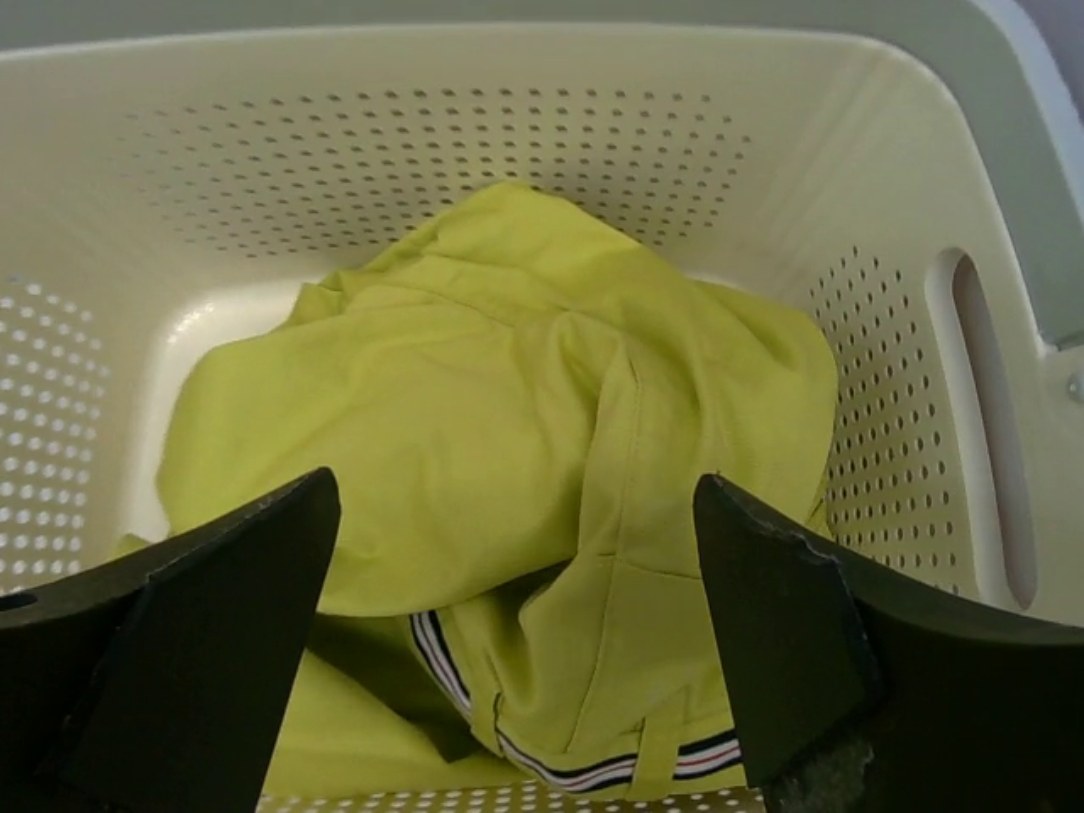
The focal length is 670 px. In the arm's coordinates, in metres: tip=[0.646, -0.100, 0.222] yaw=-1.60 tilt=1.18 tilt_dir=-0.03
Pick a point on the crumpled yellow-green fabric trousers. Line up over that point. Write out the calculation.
Crumpled yellow-green fabric trousers: at (508, 424)
Going straight down, the gripper lands at: (523, 524)
Gap right in the picture ≈ -0.005 m
Gap up in the picture ≈ 0.033 m
Picture right, in the arm's axes = (cos(yaw), sin(yaw)) = (cos(-1.60), sin(-1.60)) = (-0.029, -1.000)
Picture up, in the arm's axes = (-sin(yaw), cos(yaw)) = (1.000, -0.029)
Move = gap right * picture right + gap up * picture up = -0.005 * (-0.029, -1.000) + 0.033 * (1.000, -0.029) = (0.033, 0.004) m
New position = tip + move = (0.646, -0.100) + (0.033, 0.004) = (0.679, -0.096) m
Distance to move = sqrt(0.033^2 + 0.004^2) = 0.033 m
Lined up before moving (within 0.02 m)? 0.033 >= 0.02, so no
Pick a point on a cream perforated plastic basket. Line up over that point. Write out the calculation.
Cream perforated plastic basket: at (881, 221)
Going straight down, the gripper lands at: (523, 524)
Gap right in the picture ≈ 0.123 m
Gap up in the picture ≈ 0.105 m
Picture right, in the arm's axes = (cos(yaw), sin(yaw)) = (cos(-1.60), sin(-1.60)) = (-0.029, -1.000)
Picture up, in the arm's axes = (-sin(yaw), cos(yaw)) = (1.000, -0.029)
Move = gap right * picture right + gap up * picture up = 0.123 * (-0.029, -1.000) + 0.105 * (1.000, -0.029) = (0.101, -0.126) m
New position = tip + move = (0.646, -0.100) + (0.101, -0.126) = (0.747, -0.226) m
Distance to move = sqrt(0.101^2 + (-0.126)^2) = 0.161 m
Lined up before moving (within 0.02 m)? 0.161 >= 0.02, so no
